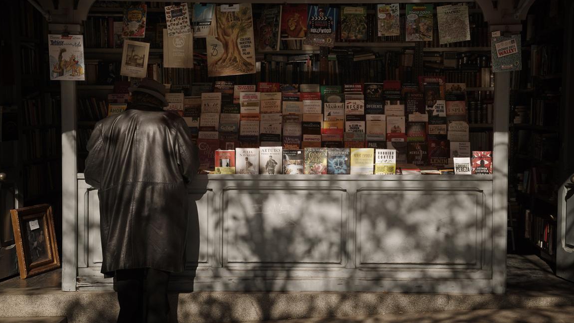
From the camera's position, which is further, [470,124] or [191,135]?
[470,124]

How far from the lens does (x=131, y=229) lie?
4.16m

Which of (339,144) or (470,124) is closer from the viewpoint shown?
(339,144)

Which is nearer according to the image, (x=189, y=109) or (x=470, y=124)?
(x=189, y=109)

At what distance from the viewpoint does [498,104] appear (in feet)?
15.7

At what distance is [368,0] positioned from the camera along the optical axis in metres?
4.88

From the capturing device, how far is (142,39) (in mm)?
6881

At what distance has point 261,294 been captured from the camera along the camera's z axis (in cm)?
478

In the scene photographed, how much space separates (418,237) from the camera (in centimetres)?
486

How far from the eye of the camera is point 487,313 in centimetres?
474

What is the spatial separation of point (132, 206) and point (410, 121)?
255cm

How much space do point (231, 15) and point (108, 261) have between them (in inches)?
89.8

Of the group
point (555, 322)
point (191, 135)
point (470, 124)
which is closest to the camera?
point (555, 322)

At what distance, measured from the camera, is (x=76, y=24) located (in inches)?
188

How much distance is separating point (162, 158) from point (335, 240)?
152 centimetres

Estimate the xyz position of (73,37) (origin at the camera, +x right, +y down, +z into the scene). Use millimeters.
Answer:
(-1632, -951, 4754)

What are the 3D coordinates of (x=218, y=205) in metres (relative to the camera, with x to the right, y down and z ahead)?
(-0.54, 0.34, 4.86)

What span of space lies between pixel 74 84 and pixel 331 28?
2138 millimetres

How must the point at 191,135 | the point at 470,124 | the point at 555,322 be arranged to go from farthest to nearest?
the point at 470,124
the point at 191,135
the point at 555,322

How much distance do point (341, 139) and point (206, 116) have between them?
3.91 feet

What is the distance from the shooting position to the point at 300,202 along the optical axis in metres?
4.87

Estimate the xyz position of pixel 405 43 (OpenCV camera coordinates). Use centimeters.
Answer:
(136, -136, 711)

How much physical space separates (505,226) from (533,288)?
630 mm
